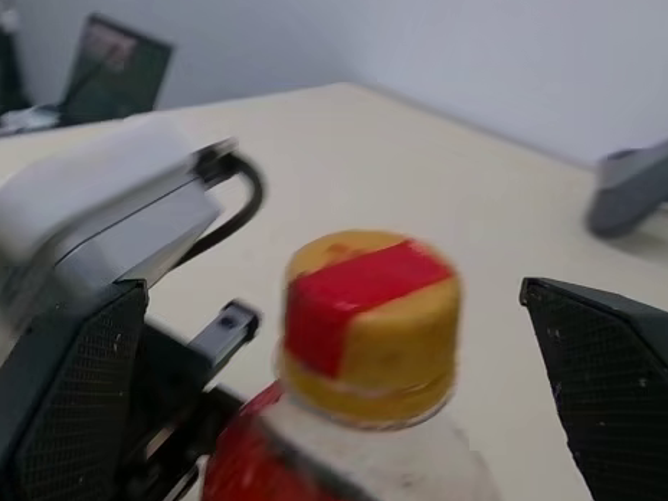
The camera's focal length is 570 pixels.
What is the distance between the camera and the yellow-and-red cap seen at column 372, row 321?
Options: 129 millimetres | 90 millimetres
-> 90 millimetres
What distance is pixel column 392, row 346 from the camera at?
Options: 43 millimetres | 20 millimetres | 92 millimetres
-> 92 millimetres
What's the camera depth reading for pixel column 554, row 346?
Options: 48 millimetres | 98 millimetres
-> 98 millimetres
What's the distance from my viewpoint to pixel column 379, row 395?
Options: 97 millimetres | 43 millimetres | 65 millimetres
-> 97 millimetres
